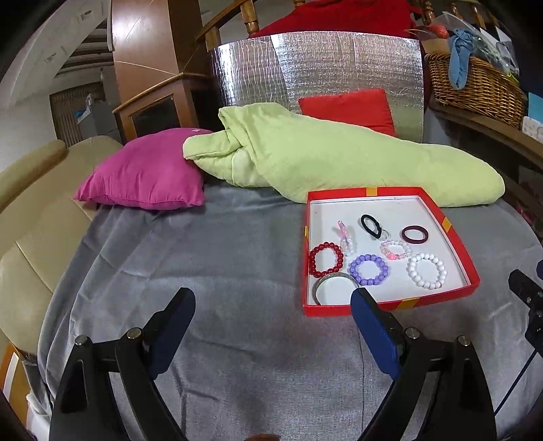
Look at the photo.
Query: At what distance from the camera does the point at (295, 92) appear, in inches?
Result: 31.4 inches
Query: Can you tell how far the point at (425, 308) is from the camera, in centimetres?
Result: 20.8 centimetres
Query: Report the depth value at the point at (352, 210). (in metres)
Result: 0.395 metres
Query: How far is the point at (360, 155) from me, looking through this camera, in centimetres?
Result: 38.3 centimetres
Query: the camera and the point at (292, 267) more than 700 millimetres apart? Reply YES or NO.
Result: NO
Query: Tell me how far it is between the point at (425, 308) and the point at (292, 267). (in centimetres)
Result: 21.2 centimetres
